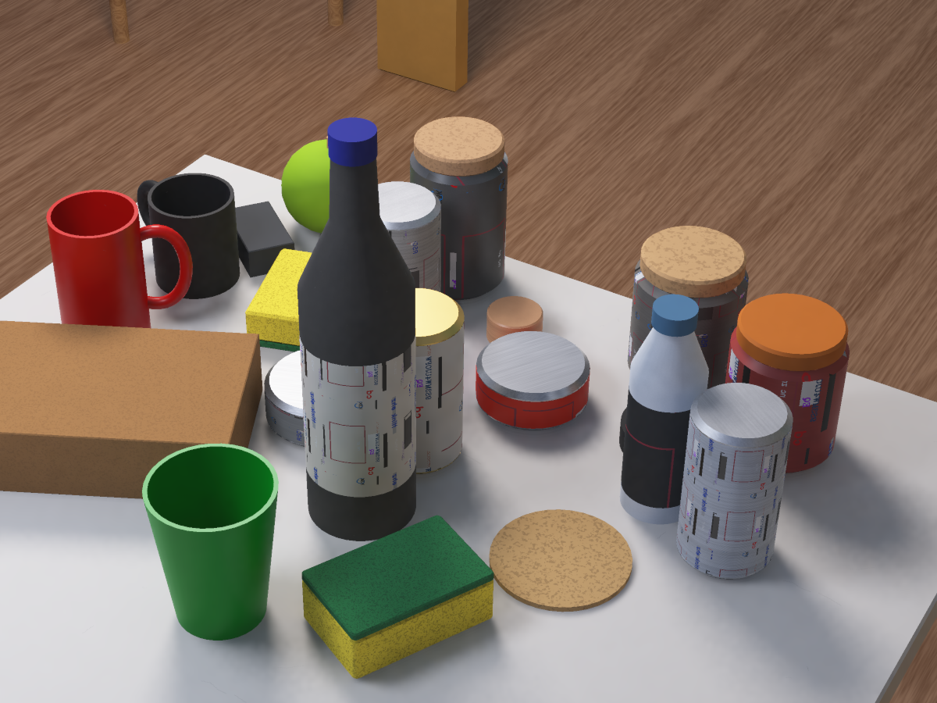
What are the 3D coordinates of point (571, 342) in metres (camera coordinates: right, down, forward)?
(0.078, -0.007, 1.407)

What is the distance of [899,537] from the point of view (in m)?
1.288

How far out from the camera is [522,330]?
1441mm

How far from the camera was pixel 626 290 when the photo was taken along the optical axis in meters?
2.671

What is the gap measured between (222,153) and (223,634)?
1851 mm

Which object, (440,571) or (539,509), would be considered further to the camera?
(539,509)

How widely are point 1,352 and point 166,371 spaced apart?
4.90 inches

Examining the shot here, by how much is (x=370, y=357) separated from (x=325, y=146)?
1.359 ft

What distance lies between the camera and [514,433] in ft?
4.506

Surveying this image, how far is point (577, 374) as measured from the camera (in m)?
1.375

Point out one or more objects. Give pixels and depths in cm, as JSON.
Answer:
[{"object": "can", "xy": [532, 380], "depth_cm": 136.8}, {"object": "jar", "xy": [795, 366], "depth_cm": 128.1}]

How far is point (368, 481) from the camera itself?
1246mm

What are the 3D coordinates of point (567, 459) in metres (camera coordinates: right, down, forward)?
(0.072, 0.078, 1.350)

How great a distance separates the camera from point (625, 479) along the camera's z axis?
50.94 inches

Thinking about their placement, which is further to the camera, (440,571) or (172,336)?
(172,336)

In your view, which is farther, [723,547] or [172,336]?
[172,336]

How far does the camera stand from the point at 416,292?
4.279 feet

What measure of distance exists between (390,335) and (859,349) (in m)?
1.501
